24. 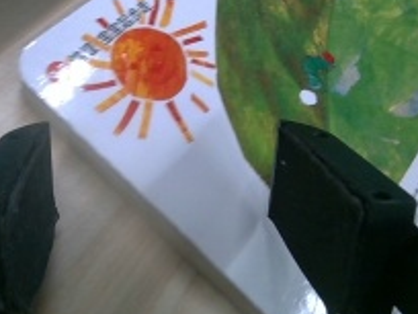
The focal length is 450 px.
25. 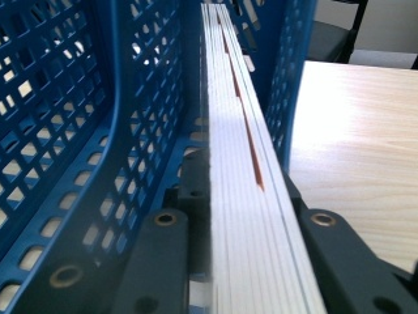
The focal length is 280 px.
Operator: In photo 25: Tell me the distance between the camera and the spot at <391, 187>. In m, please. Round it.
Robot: 0.24
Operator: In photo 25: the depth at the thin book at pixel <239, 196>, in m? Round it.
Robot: 0.07
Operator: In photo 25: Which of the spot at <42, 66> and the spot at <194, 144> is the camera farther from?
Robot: spot at <194, 144>
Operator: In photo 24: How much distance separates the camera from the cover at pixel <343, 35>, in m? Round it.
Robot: 0.16
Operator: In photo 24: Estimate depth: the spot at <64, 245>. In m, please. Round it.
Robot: 0.11
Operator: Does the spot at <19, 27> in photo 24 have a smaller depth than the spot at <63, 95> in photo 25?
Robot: yes
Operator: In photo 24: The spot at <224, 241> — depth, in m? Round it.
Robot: 0.12
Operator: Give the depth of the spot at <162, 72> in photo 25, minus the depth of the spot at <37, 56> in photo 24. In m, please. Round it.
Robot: 0.09
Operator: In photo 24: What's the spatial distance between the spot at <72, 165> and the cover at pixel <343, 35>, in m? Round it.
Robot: 0.10
